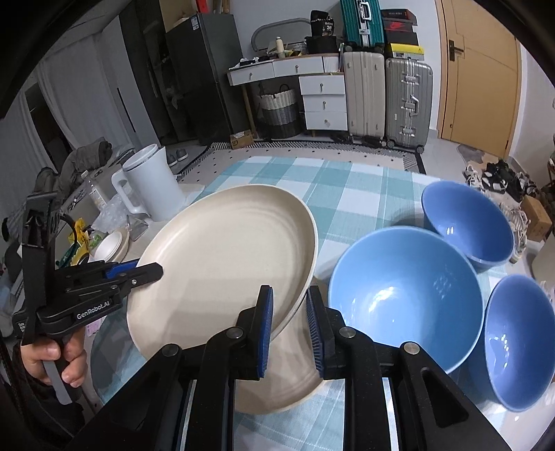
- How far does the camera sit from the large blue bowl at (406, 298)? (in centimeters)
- around 29.3 cm
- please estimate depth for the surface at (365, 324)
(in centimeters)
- around 28.5 cm
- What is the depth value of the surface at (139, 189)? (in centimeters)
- around 62.1 cm
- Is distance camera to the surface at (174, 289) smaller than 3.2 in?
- no
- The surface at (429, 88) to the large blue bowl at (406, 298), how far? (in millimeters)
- around 1978 mm
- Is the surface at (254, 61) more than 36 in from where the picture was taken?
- yes
